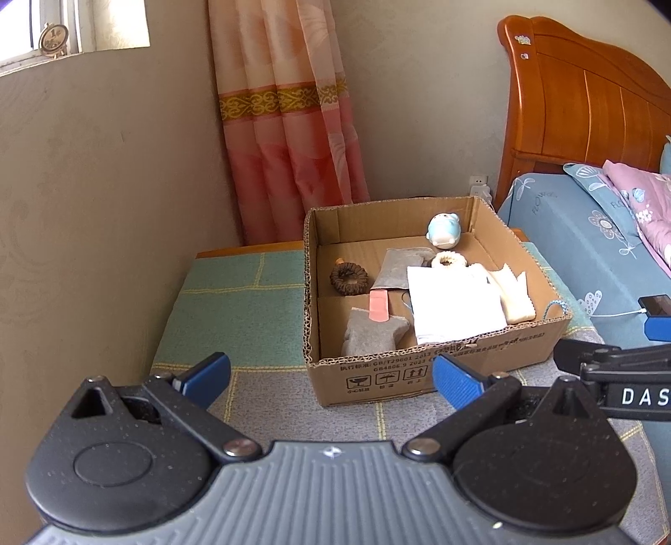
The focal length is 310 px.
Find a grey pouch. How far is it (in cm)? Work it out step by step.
Location: (367, 336)
Edges: (346, 331), (398, 341)
Apparent size = √((398 - 346)² + (341 - 331)²) = 53 px
Physical size ≈ 5.2 cm
Depth = focal length × physical size / apparent size = 310 × 5.2 / 53 = 30.4 cm
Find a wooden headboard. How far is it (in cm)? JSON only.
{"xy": [560, 110], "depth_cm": 78.4}
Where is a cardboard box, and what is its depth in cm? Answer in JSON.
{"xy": [357, 233], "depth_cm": 45.0}
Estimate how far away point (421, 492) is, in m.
0.046
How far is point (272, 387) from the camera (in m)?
0.305
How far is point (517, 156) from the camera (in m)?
0.909
